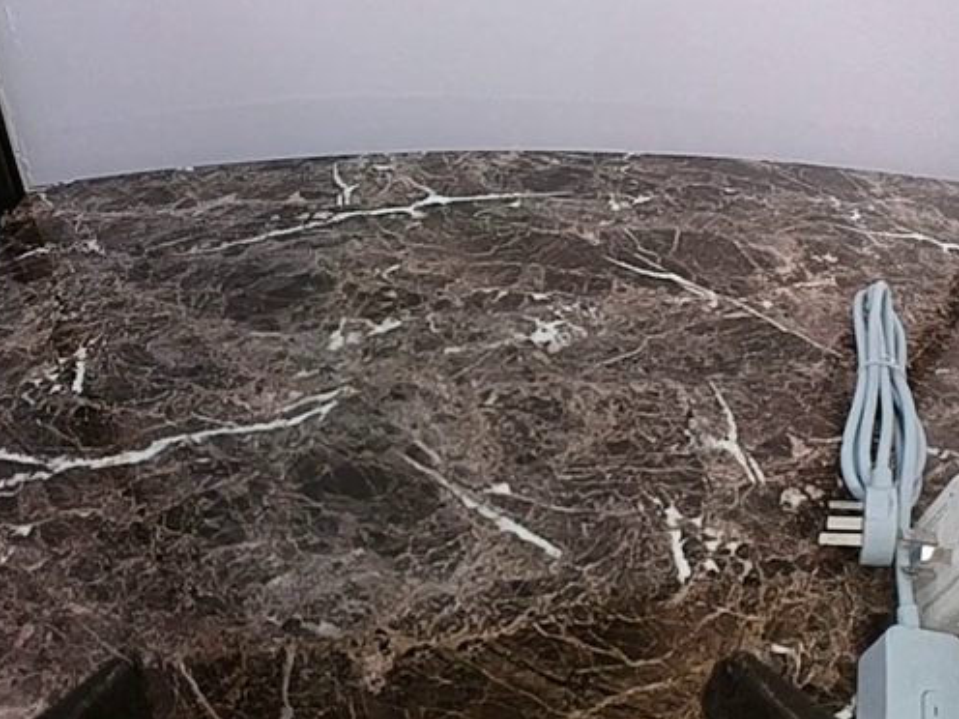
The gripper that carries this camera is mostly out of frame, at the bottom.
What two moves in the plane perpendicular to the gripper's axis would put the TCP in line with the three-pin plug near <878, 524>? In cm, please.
19.3 centimetres right, 7.4 centimetres down
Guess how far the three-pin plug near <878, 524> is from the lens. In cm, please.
About 23.3 centimetres
